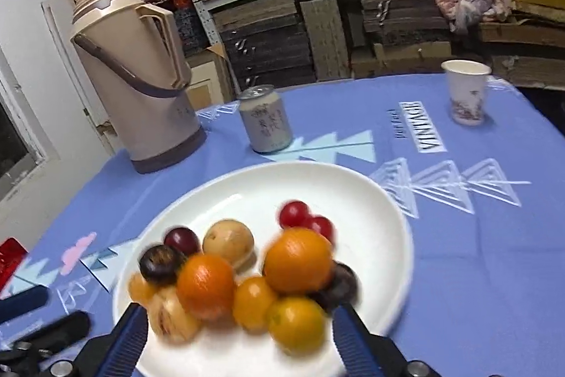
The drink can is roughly 6 centimeters across.
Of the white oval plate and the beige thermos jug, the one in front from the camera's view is the white oval plate.
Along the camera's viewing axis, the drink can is 40 centimeters out.
